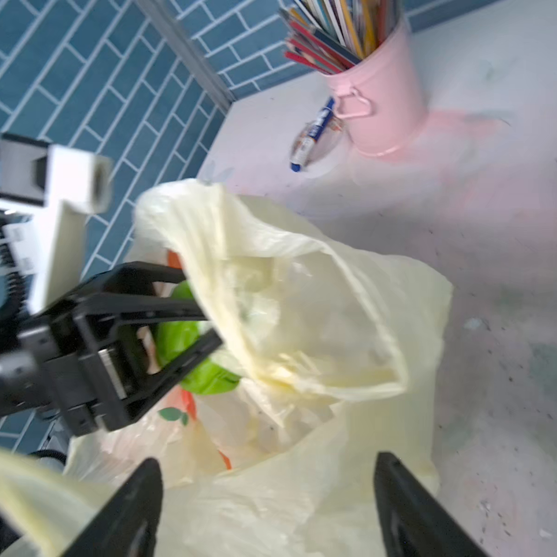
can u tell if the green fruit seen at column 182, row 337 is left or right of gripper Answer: left
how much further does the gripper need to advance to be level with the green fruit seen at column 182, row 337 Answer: 8.7 cm
